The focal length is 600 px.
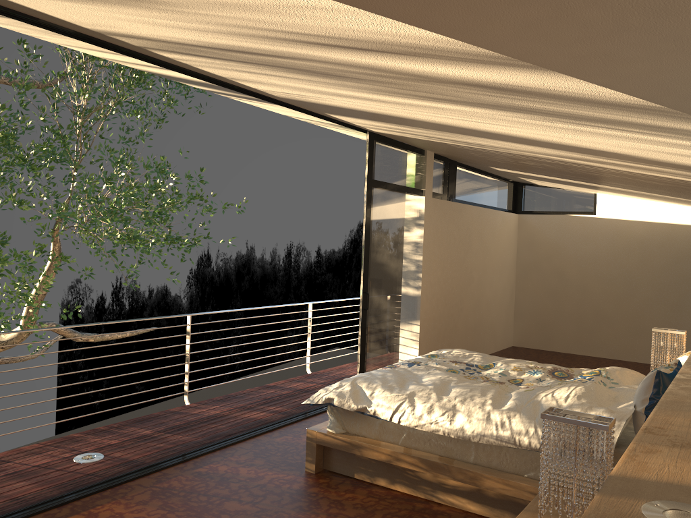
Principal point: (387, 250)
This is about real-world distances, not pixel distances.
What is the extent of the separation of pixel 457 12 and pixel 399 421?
7.81 feet

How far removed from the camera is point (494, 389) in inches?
140

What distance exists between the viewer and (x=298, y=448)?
4.16 m

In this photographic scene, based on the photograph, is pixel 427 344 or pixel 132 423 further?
pixel 427 344

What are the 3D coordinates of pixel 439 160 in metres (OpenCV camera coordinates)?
(0.59, -1.01, 6.70)

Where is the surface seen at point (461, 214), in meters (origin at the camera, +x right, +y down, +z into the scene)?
(0.89, -0.43, 7.19)

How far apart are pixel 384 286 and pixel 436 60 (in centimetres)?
367

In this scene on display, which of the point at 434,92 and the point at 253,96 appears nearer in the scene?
the point at 434,92

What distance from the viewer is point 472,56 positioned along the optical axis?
7.14ft

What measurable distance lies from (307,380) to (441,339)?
1656 mm

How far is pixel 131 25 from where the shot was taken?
2709mm

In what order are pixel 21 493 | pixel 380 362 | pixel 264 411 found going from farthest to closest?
pixel 380 362
pixel 264 411
pixel 21 493

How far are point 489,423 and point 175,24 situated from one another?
8.10ft

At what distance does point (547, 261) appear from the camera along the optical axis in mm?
8682

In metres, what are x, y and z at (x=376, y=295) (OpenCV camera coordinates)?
(-0.11, 0.43, 5.70)

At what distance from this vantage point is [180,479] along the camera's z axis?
3.54m

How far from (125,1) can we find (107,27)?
0.69 m

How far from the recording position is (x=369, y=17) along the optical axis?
192 centimetres

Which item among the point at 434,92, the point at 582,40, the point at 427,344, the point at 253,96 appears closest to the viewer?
the point at 582,40

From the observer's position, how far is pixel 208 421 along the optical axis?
4638 millimetres

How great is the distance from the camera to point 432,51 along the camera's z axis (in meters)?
2.21

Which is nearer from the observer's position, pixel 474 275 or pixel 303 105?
pixel 303 105

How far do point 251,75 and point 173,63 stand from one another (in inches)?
19.1
